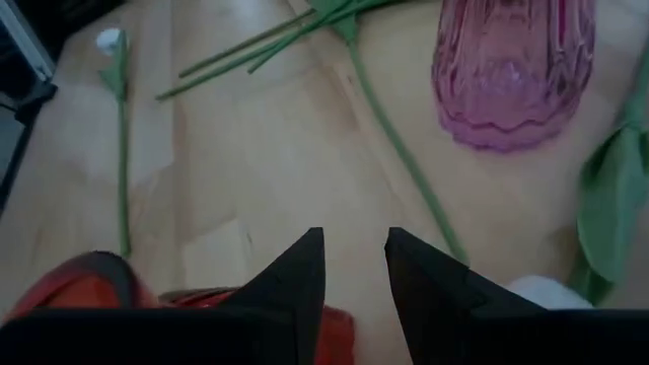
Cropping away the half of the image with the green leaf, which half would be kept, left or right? left
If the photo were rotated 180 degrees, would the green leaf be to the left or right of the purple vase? left
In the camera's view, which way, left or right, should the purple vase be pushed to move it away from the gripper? right
